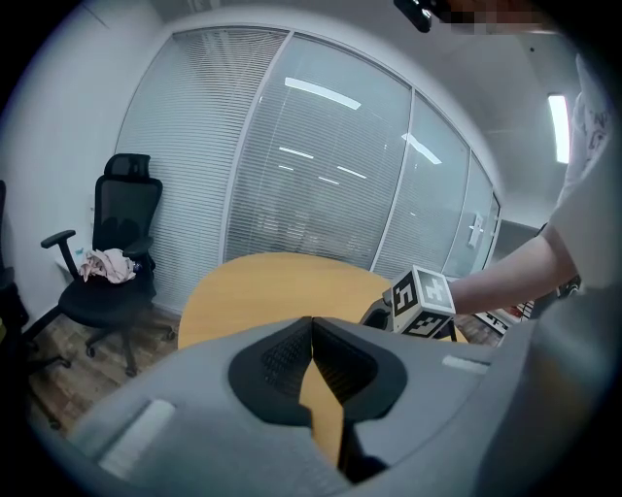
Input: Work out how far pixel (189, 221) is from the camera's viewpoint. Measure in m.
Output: around 0.773 metres
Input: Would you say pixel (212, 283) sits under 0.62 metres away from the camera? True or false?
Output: true
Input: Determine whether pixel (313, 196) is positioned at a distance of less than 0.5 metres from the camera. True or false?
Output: false
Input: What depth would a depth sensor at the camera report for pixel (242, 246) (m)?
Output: around 0.891 metres
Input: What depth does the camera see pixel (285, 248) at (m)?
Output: around 0.946 metres
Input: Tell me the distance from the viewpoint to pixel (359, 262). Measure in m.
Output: around 1.087 metres
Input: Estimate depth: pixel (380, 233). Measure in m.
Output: around 1.055 metres
